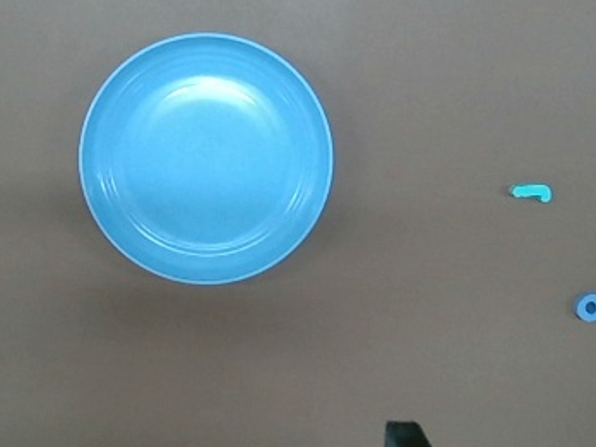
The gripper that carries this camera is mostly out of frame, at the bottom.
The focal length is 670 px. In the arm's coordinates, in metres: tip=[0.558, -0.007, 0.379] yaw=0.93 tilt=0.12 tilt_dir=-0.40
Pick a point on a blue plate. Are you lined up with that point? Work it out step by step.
Blue plate: at (206, 151)
Where the gripper would land: (207, 168)
Error right in the image ≈ -0.001 m
Error up in the image ≈ 0.013 m
Image right, in the arm's axes = (cos(yaw), sin(yaw)) = (cos(0.93), sin(0.93)) = (0.598, 0.802)
Image up, in the arm's axes = (-sin(yaw), cos(yaw)) = (-0.802, 0.598)
Move = error right · image right + error up · image up = -0.001 · (0.598, 0.802) + 0.013 · (-0.802, 0.598) = (-0.011, 0.007) m
New position = tip + move = (0.558, -0.007) + (-0.011, 0.007) = (0.547, 0.000) m
Distance to move = √((-0.011)² + 0.007²) = 0.013 m
Lined up (within 0.02 m)? 0.013 < 0.02, so yes
